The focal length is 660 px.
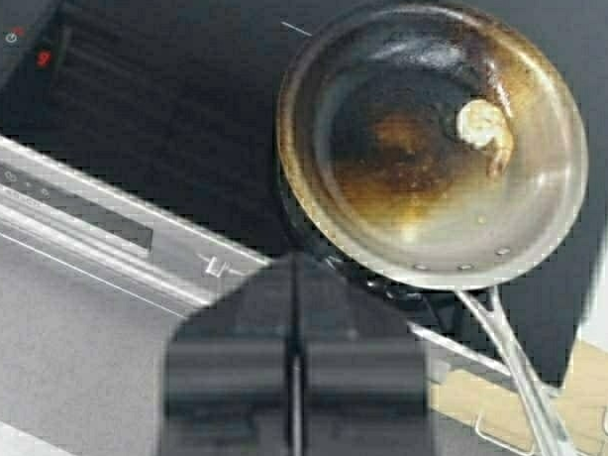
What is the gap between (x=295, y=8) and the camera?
474mm

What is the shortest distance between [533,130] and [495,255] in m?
0.091

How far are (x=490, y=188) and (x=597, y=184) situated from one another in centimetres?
10.0

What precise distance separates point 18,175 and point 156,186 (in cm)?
8.5

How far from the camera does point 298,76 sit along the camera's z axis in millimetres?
406

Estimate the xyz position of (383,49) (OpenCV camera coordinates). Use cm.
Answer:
(5.3, -11.9, 43.9)

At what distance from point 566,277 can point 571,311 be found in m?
0.024

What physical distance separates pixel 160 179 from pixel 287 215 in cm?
8.4

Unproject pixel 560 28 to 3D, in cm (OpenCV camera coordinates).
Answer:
(19.9, -15.5, 51.3)

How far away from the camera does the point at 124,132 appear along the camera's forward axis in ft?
1.403

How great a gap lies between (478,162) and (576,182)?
63mm

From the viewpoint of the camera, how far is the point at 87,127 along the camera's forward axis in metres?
0.425

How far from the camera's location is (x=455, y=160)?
434 mm

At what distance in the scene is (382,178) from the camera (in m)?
0.421

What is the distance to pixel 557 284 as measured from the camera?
1.436ft

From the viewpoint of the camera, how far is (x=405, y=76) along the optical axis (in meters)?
0.445

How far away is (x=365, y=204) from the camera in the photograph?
1.345ft

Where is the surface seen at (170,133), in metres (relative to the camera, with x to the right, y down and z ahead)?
(-0.087, -0.062, 0.432)
